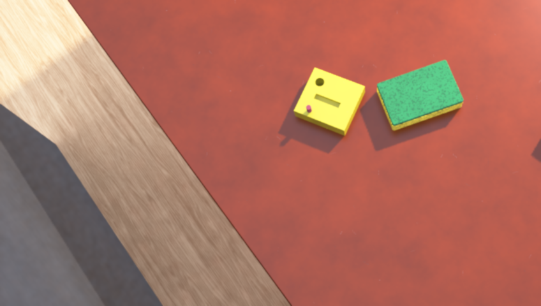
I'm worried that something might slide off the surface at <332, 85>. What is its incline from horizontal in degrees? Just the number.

0

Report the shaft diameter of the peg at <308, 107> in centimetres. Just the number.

0.8

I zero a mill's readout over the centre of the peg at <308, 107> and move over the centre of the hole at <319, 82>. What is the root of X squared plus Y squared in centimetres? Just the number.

5.0

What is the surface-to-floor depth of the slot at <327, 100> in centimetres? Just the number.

0.6

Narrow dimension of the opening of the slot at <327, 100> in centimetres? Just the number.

0.9

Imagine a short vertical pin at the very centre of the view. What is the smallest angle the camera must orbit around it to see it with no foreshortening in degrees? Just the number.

71

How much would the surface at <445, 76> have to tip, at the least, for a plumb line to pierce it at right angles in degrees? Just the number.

0

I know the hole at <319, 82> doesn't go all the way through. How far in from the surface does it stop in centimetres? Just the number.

2.2

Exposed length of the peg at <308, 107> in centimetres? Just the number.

1.5

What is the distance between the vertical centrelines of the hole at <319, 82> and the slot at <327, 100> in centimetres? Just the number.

3.4

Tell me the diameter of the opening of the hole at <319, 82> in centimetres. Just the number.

1.5

